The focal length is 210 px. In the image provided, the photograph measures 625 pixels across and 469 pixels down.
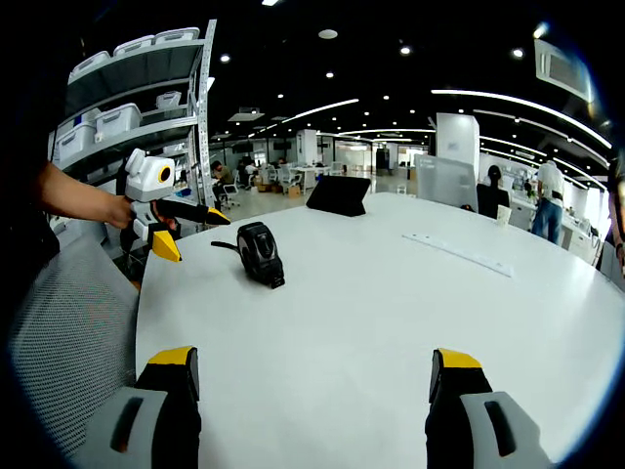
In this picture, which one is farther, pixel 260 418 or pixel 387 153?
pixel 387 153

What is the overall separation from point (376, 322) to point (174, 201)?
1.157 ft

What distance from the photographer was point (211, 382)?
0.531 feet

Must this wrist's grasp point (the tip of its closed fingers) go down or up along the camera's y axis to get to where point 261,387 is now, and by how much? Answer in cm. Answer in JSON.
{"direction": "down", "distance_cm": 7.4}

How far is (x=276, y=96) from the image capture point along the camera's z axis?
3.59 metres

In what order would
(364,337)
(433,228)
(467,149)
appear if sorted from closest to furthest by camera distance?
1. (364,337)
2. (433,228)
3. (467,149)

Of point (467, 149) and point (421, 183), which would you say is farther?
point (467, 149)

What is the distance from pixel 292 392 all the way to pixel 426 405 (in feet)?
0.42

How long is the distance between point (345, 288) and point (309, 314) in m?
0.08

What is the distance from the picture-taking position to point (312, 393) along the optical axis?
0.521 ft

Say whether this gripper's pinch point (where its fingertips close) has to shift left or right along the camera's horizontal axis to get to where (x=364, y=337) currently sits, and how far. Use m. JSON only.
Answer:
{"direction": "right", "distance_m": 0.052}

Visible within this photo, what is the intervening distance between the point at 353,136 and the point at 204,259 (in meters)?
5.66

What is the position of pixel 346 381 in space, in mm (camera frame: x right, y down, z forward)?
(29, 128, 168)

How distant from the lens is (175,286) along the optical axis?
0.33 metres

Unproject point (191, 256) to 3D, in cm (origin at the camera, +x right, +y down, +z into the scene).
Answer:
(-31.9, 2.1, 46.2)

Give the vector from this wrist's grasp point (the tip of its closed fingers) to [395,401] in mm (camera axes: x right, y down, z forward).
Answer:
(68, 77, 15)

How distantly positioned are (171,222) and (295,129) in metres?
6.07

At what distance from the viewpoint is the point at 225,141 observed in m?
5.06

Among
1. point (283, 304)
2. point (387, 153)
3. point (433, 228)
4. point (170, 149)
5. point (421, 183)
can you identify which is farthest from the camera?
point (387, 153)

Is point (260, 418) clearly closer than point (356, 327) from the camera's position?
Yes

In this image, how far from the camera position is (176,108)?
160.9 centimetres

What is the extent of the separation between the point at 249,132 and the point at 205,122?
5.11 metres

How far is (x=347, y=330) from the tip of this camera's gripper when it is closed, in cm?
12.0

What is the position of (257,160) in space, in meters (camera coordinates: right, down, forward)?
(-1.690, -2.513, 5.387)

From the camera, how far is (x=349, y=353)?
20.1 cm

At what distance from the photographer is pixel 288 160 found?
5509mm

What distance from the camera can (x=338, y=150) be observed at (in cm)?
509.4
